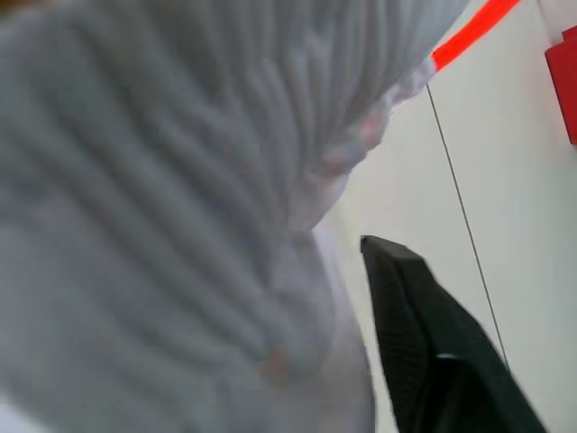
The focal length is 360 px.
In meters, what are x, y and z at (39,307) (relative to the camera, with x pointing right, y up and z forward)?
(-0.058, -0.022, 0.082)

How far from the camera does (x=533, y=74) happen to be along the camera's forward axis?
1.084 ft

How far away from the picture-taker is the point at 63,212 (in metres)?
0.085

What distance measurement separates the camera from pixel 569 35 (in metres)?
0.339

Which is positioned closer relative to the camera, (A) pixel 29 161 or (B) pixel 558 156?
(A) pixel 29 161

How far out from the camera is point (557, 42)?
1.190ft

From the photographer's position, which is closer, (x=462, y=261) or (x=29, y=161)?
(x=29, y=161)

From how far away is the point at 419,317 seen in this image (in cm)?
6.5

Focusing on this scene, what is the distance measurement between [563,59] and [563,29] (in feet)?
0.209

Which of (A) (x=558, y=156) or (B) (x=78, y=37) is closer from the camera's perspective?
(B) (x=78, y=37)

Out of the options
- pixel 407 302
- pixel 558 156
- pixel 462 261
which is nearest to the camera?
pixel 407 302

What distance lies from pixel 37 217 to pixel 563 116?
453 millimetres

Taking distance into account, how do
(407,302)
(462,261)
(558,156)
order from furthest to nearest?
(558,156)
(462,261)
(407,302)

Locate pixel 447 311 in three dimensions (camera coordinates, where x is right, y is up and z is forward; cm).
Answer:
(3.1, -1.8, 6.6)

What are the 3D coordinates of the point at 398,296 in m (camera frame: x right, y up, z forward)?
(0.023, -0.016, 0.072)

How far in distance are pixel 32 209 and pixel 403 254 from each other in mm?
88

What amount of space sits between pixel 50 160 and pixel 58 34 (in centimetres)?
2.8

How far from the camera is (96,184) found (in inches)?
3.39

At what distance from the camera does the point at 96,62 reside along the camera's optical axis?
0.080 meters

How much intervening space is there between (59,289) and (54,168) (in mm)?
29

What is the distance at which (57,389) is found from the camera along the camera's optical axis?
0.267 ft

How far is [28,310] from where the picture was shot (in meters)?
0.081

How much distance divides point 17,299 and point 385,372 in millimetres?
85
